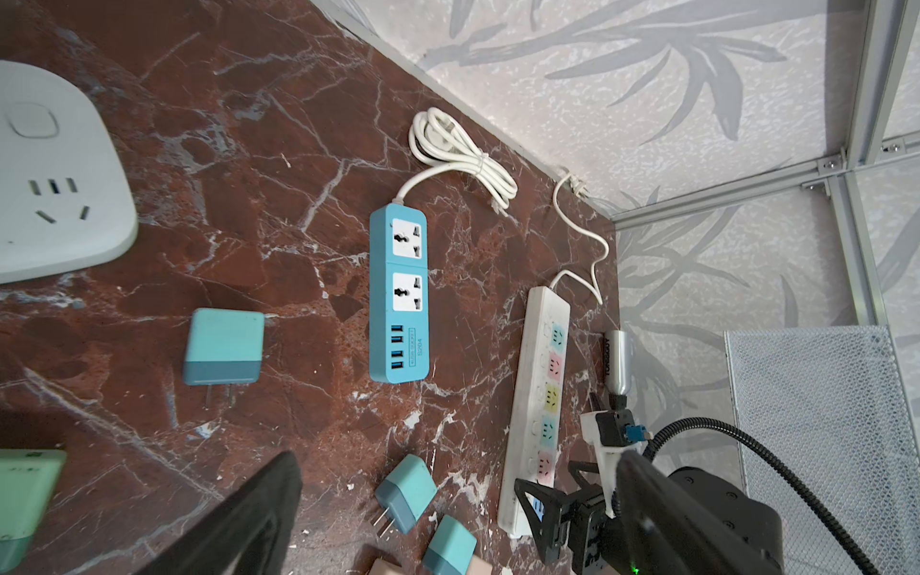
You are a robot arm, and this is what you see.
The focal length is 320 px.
Seen in this image, does the gripper lie right or left of the white square power strip at (532, 456)?
(A) right (B) left
-> (B) left
To get the teal plug at (407, 489) to the blue power strip at (397, 364), which way does it have to go in the frame: down or up?
(A) down (B) up
-> (B) up
The location of the white square power strip at (532, 456): how do I move the blue power strip at (397, 364) there, using the camera's left/right, up/down and forward/back?
(A) left 5.9 in, down 5.4 in, forward 4.6 in (B) left 5.9 in, up 5.4 in, forward 4.6 in (C) right 5.9 in, up 5.4 in, forward 4.6 in (D) right 5.9 in, down 5.4 in, forward 4.6 in
-> (D) right 5.9 in, down 5.4 in, forward 4.6 in
To keep away from the teal plug at (407, 489), should the gripper head left or head right?
(A) left (B) right
-> (B) right
